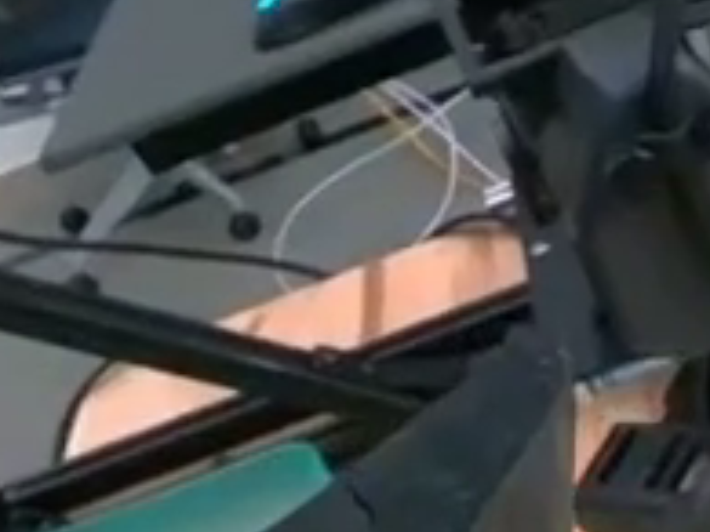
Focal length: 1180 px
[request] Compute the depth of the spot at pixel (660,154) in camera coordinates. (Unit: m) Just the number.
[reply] 0.272
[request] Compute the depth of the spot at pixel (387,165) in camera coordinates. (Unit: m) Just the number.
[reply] 2.783
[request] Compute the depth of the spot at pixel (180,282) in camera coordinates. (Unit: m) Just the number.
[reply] 2.741
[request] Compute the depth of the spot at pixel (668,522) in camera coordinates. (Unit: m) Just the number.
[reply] 0.344
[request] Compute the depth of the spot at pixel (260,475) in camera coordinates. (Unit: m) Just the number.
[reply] 0.560
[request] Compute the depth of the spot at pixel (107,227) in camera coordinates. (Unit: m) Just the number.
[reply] 3.029
